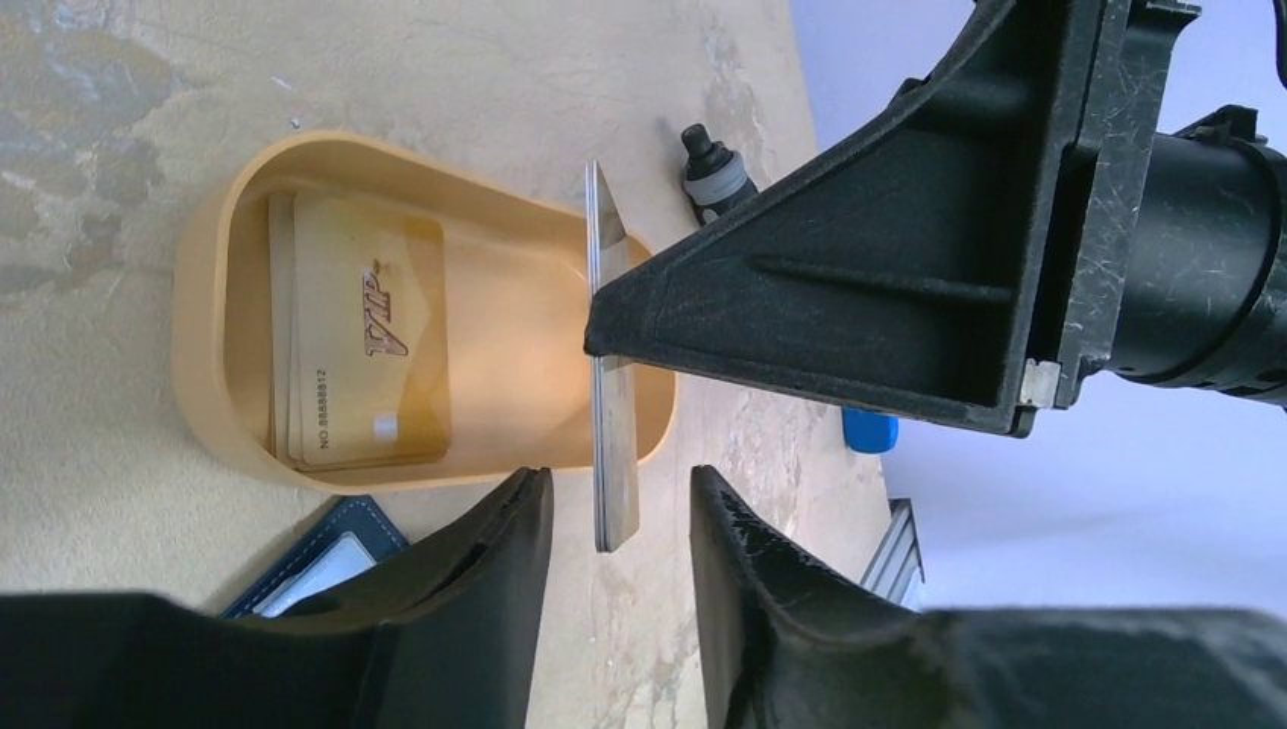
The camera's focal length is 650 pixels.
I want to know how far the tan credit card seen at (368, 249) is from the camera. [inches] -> I'd say 8.7 inches.
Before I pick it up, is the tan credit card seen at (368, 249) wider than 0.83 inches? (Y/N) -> Y
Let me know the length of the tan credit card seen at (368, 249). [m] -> Somewhere around 0.086 metres.
